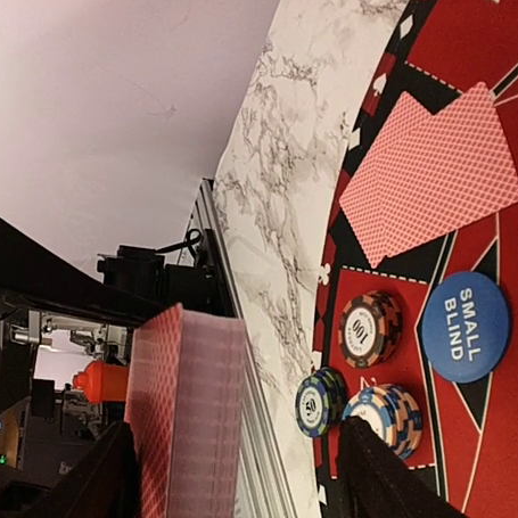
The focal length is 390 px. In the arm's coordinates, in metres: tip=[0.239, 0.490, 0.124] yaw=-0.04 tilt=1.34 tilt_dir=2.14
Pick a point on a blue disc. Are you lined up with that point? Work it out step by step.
Blue disc: pixel (467, 325)
Going straight down, the gripper lands at: (482, 409)
Error right in the image ≈ 0.003 m
Error up in the image ≈ 0.037 m
Image right, in the arm's axes = (cos(yaw), sin(yaw)) = (cos(-0.04), sin(-0.04)) = (0.999, -0.040)
Image up, in the arm's axes = (-sin(yaw), cos(yaw)) = (0.040, 0.999)
Move = error right × image right + error up × image up = 0.003 × (0.999, -0.040) + 0.037 × (0.040, 0.999) = (0.004, 0.037) m
New position = tip + move = (0.239, 0.490) + (0.004, 0.037) = (0.243, 0.527) m
Distance to move = √(0.004² + 0.037²) = 0.037 m
Lined up (within 0.02 m)? 0.037 ≥ 0.02, so no
